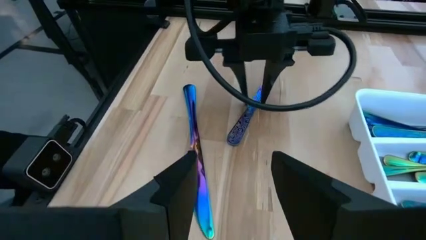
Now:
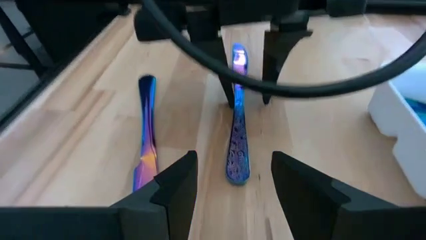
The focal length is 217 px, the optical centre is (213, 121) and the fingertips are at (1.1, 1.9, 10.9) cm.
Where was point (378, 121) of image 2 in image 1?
[352, 128]
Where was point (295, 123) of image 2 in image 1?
[294, 126]
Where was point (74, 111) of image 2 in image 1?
[141, 110]
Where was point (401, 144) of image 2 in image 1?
[362, 147]
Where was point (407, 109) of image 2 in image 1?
[363, 122]
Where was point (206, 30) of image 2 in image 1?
[232, 56]
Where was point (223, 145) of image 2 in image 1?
[244, 139]
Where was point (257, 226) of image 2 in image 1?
[263, 190]
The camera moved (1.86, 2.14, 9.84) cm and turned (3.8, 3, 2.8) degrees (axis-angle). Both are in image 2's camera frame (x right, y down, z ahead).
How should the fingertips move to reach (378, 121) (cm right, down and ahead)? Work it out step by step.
Same point in image 1: (352, 128)
Lens distortion: small
Without the rotation = (352, 128) rotated by (-3.8, -3, -2.8) degrees = (337, 136)
Disparity in x = 337 - 378 = -41 px
Pixels from centre = 337 - 213 = 124 px
Depth = (focal length · move right - pixels from centre · move ahead) / disparity = (217 · 1.86 - 124 · 9.84) / (-41) = (403.62 - 1220.16) / (-41) = -816.54 / (-41) = 19.9 cm
Right of the camera ≈ 15.3 cm
Down from the camera ≈ 0.0 cm
Offset = (right, down, depth) - fingertips = (15.3, 0.0, 19.9) - (1.1, 1.9, 10.9) = (14.2, -1.9, 9.0) cm
Between the fingers? no
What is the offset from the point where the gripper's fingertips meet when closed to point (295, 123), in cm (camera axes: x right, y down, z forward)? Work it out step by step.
Same point in image 1: (294, 126)
Lens distortion: small
Without the rotation = (294, 126) rotated by (-3.8, -3, -2.8) degrees = (282, 137)
Disparity in y = 137 - 123 = 14 px
Pixels from centre = 137 - 121 = 16 px
Depth = (focal length · move down - pixels from centre · move ahead) / disparity = (217 · 2.14 - 16 · 9.84) / 14 = (464.38 - 157.44) / 14 = 306.94 / 14 = 21.9 cm
Right of the camera = (x - centre x) · depth / focal length = (295 - 213) · 21.9 / 217 = 8.3 cm
Down from the camera = (y - centre y) · depth / focal length = (123 - 121) · 21.9 / 217 = 0.2 cm
Offset = (right, down, depth) - fingertips = (8.3, 0.2, 21.9) - (1.1, 1.9, 10.9) = (7.2, -1.7, 11.0) cm
Between the fingers? no
